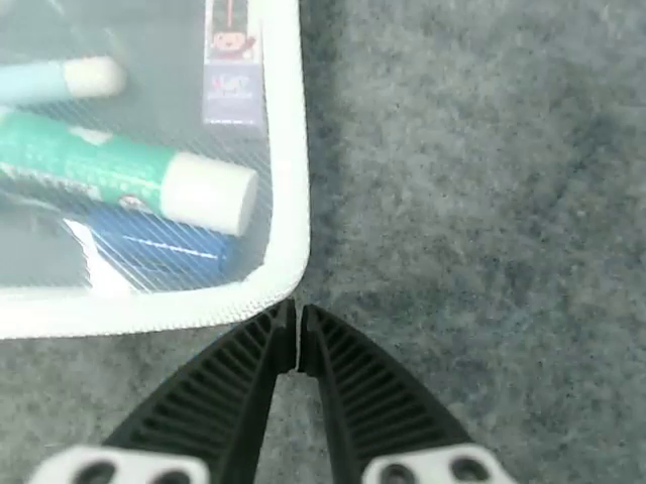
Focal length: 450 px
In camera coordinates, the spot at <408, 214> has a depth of sixteen centimetres.
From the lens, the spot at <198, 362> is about eleven centimetres away.
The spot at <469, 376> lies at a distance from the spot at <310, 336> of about six centimetres.
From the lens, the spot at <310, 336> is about twelve centimetres away.
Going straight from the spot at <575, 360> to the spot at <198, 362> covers twelve centimetres.
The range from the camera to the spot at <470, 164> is sixteen centimetres.
